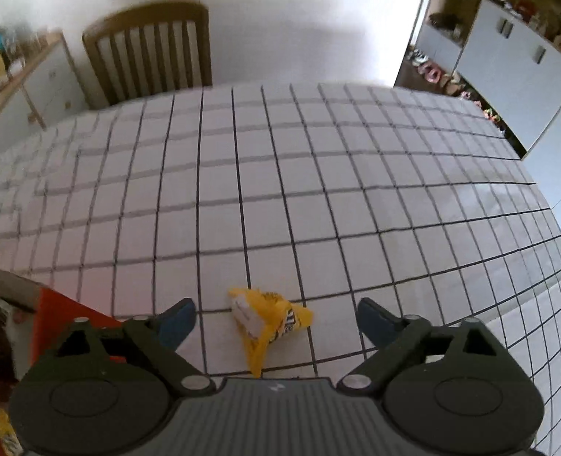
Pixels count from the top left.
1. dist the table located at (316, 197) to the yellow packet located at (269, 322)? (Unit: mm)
124
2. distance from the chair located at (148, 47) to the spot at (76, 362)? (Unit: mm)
948
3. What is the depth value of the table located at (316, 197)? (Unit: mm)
235
